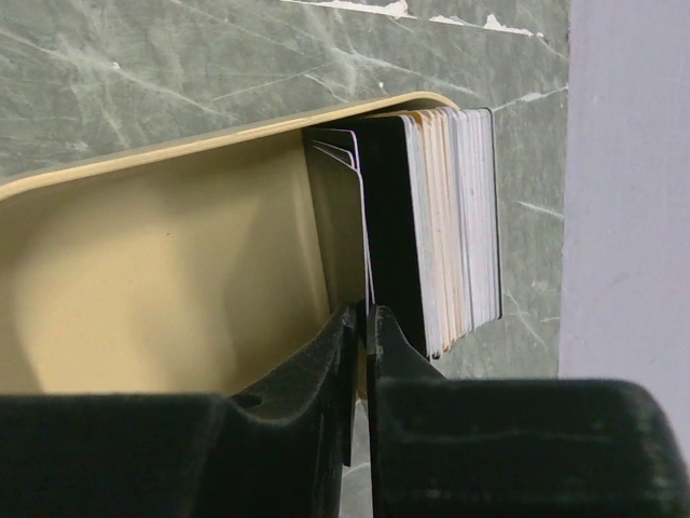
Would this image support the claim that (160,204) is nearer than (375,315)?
No

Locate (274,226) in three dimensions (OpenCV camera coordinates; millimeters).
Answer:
(-27, -13, 182)

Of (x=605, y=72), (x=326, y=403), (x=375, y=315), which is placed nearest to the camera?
(x=326, y=403)

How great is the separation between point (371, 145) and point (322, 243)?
51mm

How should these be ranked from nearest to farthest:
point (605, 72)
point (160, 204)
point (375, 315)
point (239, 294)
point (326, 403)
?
point (326, 403)
point (375, 315)
point (160, 204)
point (239, 294)
point (605, 72)

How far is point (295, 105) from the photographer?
18.5cm

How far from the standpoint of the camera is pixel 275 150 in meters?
0.178

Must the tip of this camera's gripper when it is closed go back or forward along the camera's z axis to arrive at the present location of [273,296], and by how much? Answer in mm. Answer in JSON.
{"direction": "forward", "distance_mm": 37}

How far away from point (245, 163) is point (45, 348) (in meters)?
0.084

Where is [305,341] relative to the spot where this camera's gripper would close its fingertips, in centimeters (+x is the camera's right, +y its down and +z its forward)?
(-2.3, 1.7, 4.9)

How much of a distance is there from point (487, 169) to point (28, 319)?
0.504 ft

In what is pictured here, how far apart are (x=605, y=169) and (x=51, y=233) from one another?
321 mm

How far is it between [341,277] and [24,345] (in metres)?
0.100

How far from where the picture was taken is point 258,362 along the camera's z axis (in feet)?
0.610

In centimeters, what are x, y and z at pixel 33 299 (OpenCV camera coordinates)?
(-8.8, 1.1, 14.0)

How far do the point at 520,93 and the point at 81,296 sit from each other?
0.255 m

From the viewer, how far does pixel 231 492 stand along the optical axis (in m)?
0.037

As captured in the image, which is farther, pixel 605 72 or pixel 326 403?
pixel 605 72

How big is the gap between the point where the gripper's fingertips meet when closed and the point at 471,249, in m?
0.049

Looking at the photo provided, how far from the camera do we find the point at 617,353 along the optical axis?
335 mm

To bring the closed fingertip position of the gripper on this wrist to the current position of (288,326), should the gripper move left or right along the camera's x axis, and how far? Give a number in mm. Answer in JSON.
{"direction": "left", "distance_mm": 29}

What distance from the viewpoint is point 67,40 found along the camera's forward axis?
5.39 inches

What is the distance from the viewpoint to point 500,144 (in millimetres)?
274

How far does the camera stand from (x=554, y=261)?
34.0 cm

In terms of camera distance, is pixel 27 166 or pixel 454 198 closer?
pixel 27 166

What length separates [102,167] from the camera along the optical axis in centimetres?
13.8

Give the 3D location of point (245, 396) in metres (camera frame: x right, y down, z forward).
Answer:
(-0.016, 0.022, 0.078)
